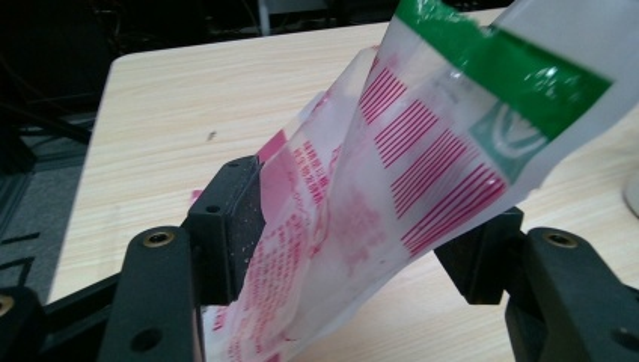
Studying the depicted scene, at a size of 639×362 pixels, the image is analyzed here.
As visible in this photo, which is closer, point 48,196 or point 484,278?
point 484,278

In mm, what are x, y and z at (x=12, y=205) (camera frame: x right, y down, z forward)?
(-986, 79, 1044)

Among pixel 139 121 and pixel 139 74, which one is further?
pixel 139 74

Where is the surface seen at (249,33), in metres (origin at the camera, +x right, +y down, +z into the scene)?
(-0.412, -0.865, 1.915)

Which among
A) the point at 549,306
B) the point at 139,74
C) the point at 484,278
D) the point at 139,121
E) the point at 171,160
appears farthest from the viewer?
the point at 139,74

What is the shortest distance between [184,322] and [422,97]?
0.215 ft

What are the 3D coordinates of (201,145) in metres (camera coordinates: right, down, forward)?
(-0.110, -0.033, 0.305)

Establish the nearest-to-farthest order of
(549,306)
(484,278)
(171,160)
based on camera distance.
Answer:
(549,306), (484,278), (171,160)

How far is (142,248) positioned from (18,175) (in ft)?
4.823

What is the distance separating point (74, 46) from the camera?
45.02 inches

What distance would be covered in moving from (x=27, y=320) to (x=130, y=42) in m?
1.912

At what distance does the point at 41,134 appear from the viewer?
1.240m

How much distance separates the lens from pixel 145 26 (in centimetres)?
163.8

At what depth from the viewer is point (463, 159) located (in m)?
0.066

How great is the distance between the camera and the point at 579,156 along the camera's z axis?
29.8cm

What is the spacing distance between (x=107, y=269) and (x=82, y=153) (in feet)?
4.132

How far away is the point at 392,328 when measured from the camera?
191 millimetres

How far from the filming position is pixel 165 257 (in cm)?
6.6

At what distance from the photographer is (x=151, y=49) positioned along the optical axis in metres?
1.661

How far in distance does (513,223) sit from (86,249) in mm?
259

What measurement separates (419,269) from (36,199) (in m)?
1.303

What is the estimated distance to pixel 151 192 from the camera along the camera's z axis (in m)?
0.263

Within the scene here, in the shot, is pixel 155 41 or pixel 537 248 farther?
pixel 155 41
